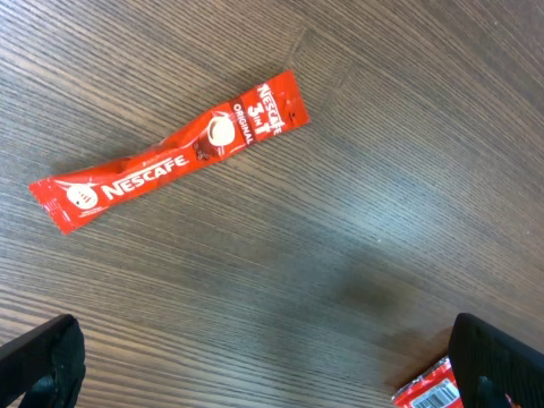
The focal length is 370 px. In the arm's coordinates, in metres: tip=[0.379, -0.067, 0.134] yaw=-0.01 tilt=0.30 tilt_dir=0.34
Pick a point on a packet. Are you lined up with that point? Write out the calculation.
Packet: pixel (76, 194)
Spot straight below the gripper: (200, 180)
Gap right in the image: about -0.067 m
Gap up in the image: about 0.001 m
Image right, in the arm's axes = (cos(yaw), sin(yaw)) = (cos(-0.01), sin(-0.01)) = (1.000, -0.010)
Image up, in the arm's axes = (-sin(yaw), cos(yaw)) = (0.010, 1.000)
Move = gap right * image right + gap up * image up = -0.067 * (1.000, -0.010) + 0.001 * (0.010, 1.000) = (-0.067, 0.002) m
Target = tip + move = (0.379, -0.067) + (-0.067, 0.002) = (0.312, -0.065) m
Distance to move = sqrt((-0.067)^2 + 0.002^2) = 0.067 m
Lined up (within 0.02 m)? 0.067 >= 0.02, so no
